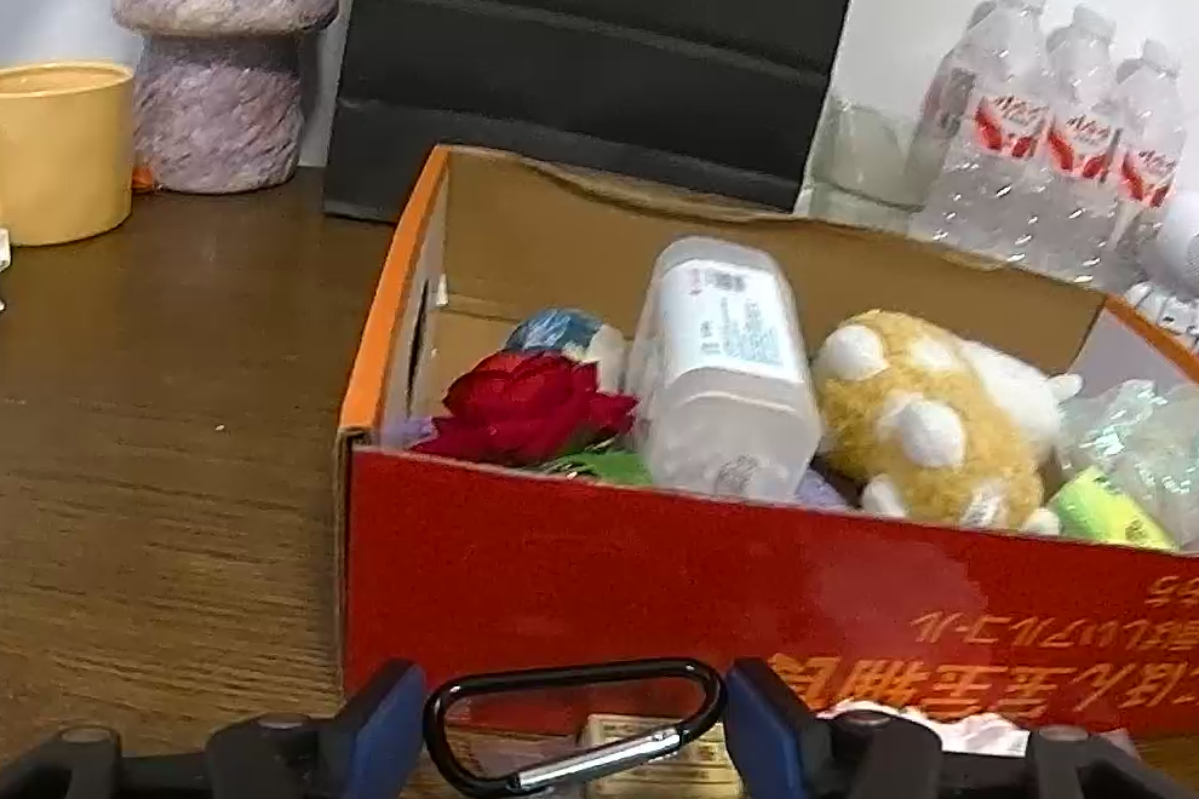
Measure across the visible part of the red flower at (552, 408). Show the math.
Physical size: about 4.7 cm
Endpoints: (447, 408), (635, 408)
Size in the image = 635 - 447 = 188 px
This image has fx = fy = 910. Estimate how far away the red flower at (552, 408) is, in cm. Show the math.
Distance = focal length * physical size / size in the image = 910 * 4.7 / 188 = 22.8 cm
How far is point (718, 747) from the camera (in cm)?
18.7
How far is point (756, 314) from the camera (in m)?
0.244
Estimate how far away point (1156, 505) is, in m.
0.291
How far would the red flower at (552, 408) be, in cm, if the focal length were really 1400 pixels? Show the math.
Distance = focal length * physical size / size in the image = 1400 * 4.7 / 188 = 35.0 cm
